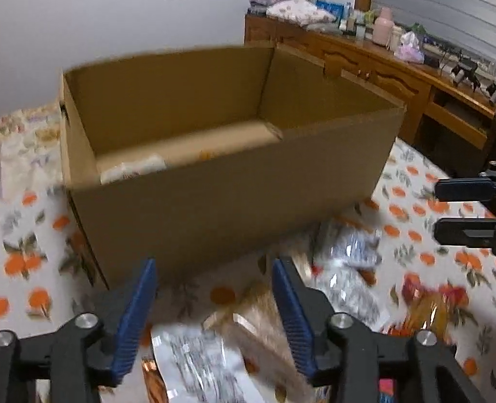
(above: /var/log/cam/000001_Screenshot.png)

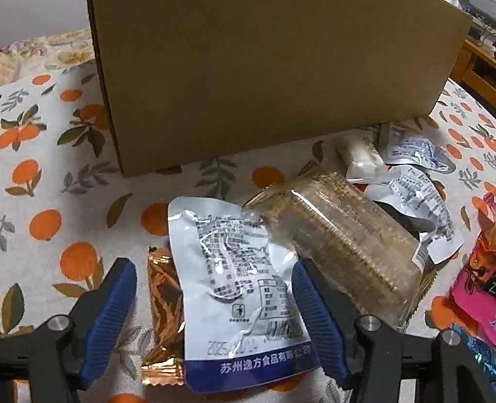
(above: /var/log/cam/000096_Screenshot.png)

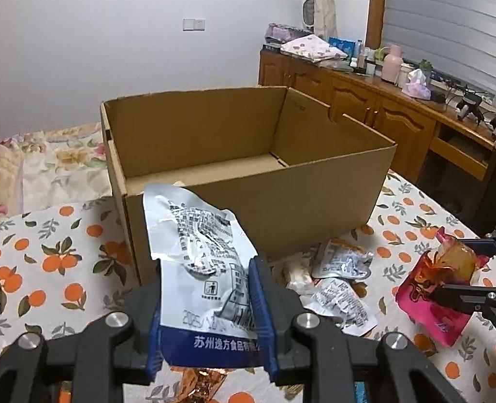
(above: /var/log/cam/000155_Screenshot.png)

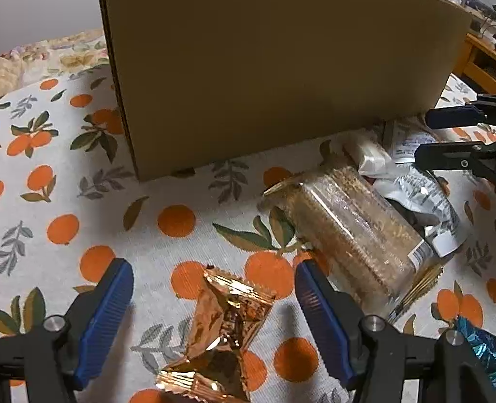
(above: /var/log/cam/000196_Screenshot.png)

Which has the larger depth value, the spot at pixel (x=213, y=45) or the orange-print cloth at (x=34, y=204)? the orange-print cloth at (x=34, y=204)
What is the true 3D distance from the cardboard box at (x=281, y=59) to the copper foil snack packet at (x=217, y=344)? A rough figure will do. about 0.13 m
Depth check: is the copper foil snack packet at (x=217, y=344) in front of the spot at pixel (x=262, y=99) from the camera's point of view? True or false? true
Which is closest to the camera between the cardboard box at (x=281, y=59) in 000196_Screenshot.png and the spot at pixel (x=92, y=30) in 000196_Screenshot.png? the cardboard box at (x=281, y=59) in 000196_Screenshot.png
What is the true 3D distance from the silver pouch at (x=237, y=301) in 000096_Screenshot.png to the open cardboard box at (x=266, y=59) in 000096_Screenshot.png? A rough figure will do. about 0.11 m
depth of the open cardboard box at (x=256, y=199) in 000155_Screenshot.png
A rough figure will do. about 0.24 m
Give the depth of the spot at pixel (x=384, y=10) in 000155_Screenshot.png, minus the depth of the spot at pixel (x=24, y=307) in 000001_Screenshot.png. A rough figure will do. 1.40 m
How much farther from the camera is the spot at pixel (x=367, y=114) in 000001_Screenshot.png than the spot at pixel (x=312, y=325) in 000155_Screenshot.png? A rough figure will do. 0.23 m
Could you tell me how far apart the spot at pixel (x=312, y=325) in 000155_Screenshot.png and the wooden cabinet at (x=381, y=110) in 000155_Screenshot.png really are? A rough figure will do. about 1.61 m
